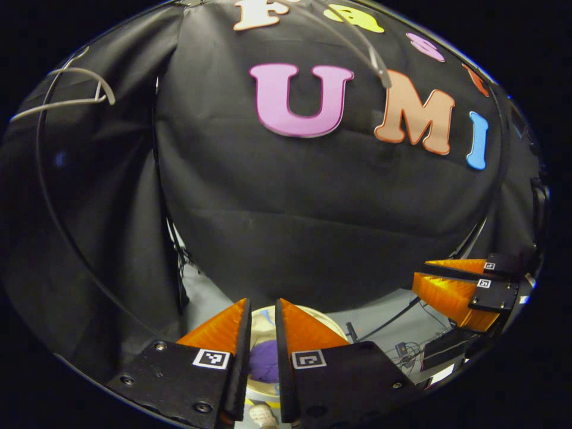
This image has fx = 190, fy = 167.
Find the depth of pixel (338, 351). Use cm. Tell me briefly. 6.7 centimeters from the camera.
I'm wondering how far pixel (338, 263) is from pixel (348, 244). Use cm. Tell me briefly. roughly 10.0 centimeters
From where this photo was taken, how far away is pixel (323, 188), in cm? Tell me briefly. That's 55.3 centimeters.
